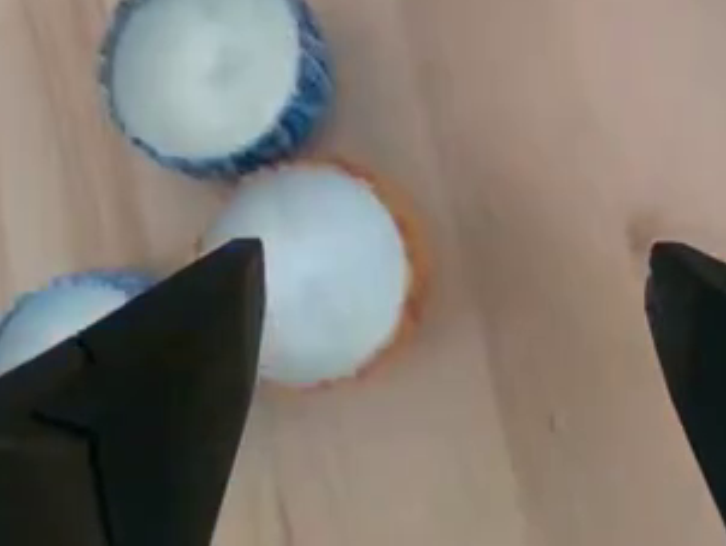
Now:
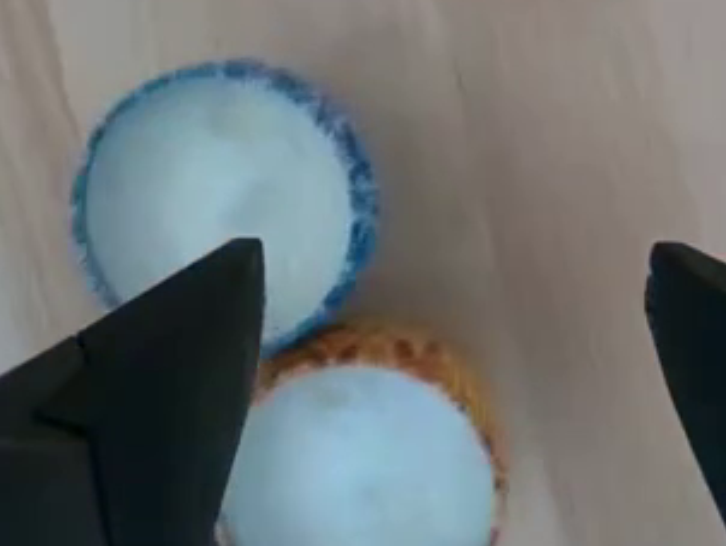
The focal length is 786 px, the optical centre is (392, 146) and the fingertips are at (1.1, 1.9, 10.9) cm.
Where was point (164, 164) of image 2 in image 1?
[169, 31]
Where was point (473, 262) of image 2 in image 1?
[409, 134]
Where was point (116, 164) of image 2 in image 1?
[136, 30]
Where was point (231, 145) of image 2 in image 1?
[217, 14]
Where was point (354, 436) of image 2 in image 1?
[303, 240]
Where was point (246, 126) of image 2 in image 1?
[228, 2]
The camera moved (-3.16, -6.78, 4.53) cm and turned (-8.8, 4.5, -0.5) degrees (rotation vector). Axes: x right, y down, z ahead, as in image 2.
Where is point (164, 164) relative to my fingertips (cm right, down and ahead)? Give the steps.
In image 1: (169, 31)
Lens distortion: small
Without the rotation = (169, 31) rotated by (8.8, -4.5, 0.5) degrees = (93, -103)
Shift in y = -103 - 164 = -267 px
Pixels from centre = -103 - 146 = -249 px
Depth = (focal length * move down - pixels from centre * move ahead) / shift = (786 * (-6.78) - (-249) * 4.53) / (-267) = (-5329.08 - (-1127.97)) / (-267) = -4201.11 / (-267) = 15.7 cm
Right of the camera = (x - centre x) * depth / focal length = (164 - 392) * 15.7 / 786 = -4.6 cm
Down from the camera = (y - centre y) * depth / focal length = (164 - 146) * 15.7 / 786 = 0.4 cm
From the fingertips = (right, down, depth) - fingertips = (-4.6, 0.4, 15.7) - (1.1, 1.9, 10.9) = (-5.7, -1.5, 4.8) cm
If I closed now, would that point be between the fingertips? no
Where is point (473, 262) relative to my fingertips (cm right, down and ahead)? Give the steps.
In image 1: (409, 134)
Lens distortion: small
Without the rotation = (409, 134) rotated by (8.8, -4.5, 0.5) degrees = (348, 12)
Shift in y = 12 - 262 = -250 px
Pixels from centre = 12 - 146 = -134 px
Depth = (focal length * move down - pixels from centre * move ahead) / shift = (786 * (-6.78) - (-134) * 4.53) / (-250) = (-5329.08 - (-607.02)) / (-250) = -4722.06 / (-250) = 18.9 cm
Right of the camera = (x - centre x) * depth / focal length = (473 - 392) * 18.9 / 786 = 1.9 cm
Down from the camera = (y - centre y) * depth / focal length = (262 - 146) * 18.9 / 786 = 2.8 cm
From the fingertips = (right, down, depth) - fingertips = (1.9, 2.8, 18.9) - (1.1, 1.9, 10.9) = (0.8, 0.9, 8.0) cm
If I closed now, would that point be between the fingertips? no
